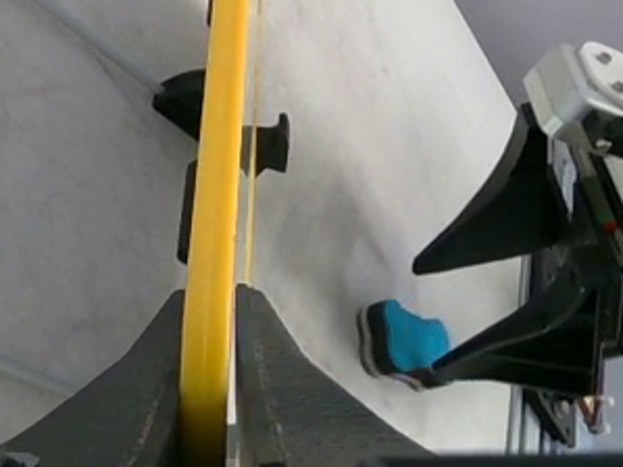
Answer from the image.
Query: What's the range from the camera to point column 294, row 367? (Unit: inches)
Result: about 4.4 inches
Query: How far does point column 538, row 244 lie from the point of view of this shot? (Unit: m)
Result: about 0.479 metres
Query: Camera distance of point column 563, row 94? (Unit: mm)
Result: about 358 millimetres
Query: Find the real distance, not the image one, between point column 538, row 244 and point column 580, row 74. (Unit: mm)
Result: about 142 millimetres
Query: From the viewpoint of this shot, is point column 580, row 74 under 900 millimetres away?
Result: yep
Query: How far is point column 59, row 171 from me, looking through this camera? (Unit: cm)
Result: about 30.0 centimetres
